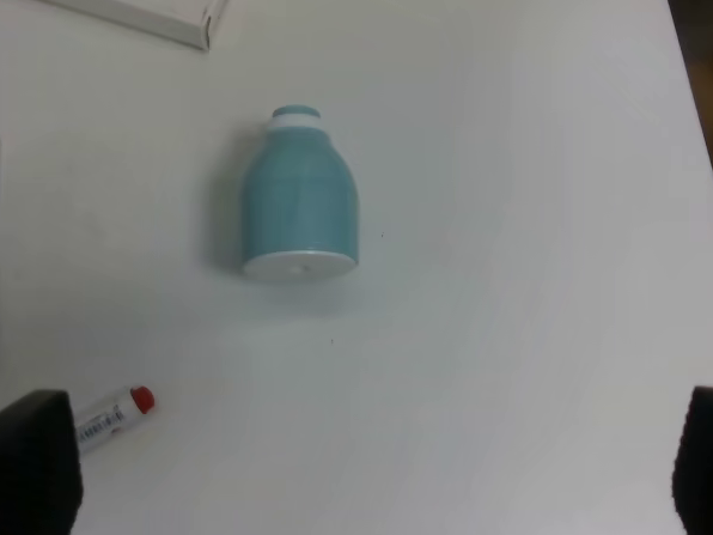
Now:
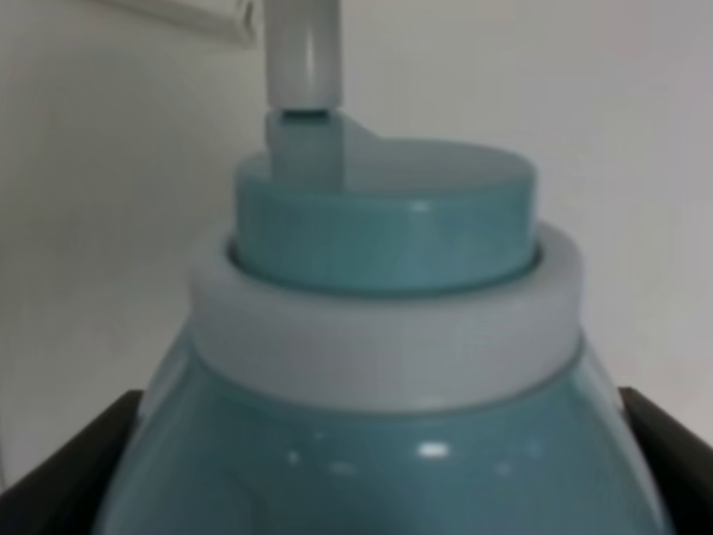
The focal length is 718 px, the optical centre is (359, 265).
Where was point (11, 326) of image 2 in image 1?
[31, 213]
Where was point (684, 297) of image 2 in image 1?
[486, 211]
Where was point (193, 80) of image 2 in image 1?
[177, 67]
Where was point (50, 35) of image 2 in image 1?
[85, 34]
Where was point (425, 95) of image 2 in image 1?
[327, 84]
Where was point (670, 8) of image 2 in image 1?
[473, 47]
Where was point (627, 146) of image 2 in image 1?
[449, 121]
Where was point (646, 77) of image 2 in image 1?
[460, 83]
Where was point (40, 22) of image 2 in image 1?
[79, 26]
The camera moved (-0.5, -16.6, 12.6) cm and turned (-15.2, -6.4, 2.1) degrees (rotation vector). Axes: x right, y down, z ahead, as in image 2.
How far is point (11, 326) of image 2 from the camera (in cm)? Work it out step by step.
In image 1: (31, 213)
Lens distortion: small
With the camera's turn undone = (31, 213) rotated by (15.2, 6.4, -2.1) degrees = (104, 31)
Parallax in y = 31 - 326 = -295 px
Pixels from centre = 31 - 265 = -234 px
Depth = (focal length * move down - pixels from centre * move ahead) / parallax = (718 * (-16.6) - (-234) * 12.6) / (-295) = (-11918.8 - (-2948.4)) / (-295) = -8970.4 / (-295) = 30.4 cm
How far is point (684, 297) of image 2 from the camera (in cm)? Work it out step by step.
In image 1: (486, 211)
Lens distortion: small
With the camera's turn undone = (486, 211) rotated by (15.2, 6.4, -2.1) degrees = (576, -1)
Parallax in y = -1 - 297 = -298 px
Pixels from centre = -1 - 265 = -266 px
Depth = (focal length * move down - pixels from centre * move ahead) / parallax = (718 * (-16.6) - (-266) * 12.6) / (-298) = (-11918.8 - (-3351.6)) / (-298) = -8567.2 / (-298) = 28.7 cm
